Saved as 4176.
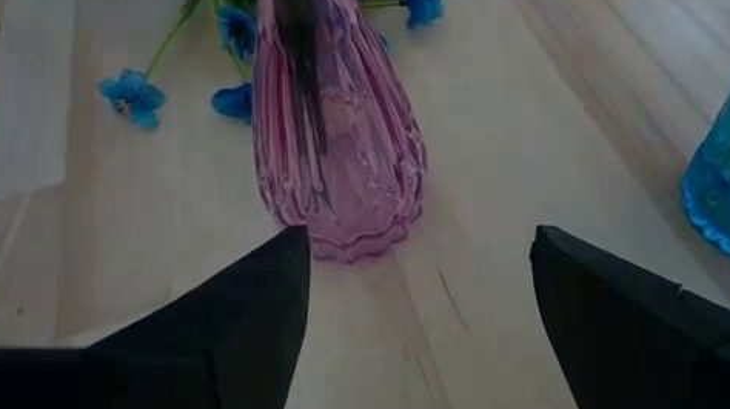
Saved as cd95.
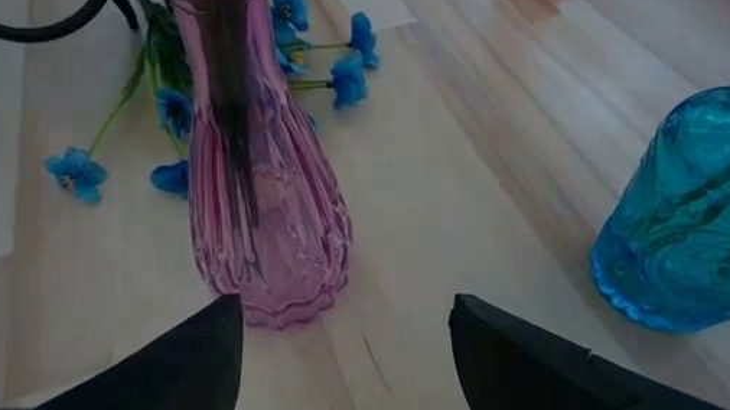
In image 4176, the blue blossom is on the left.
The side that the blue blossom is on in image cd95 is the left.
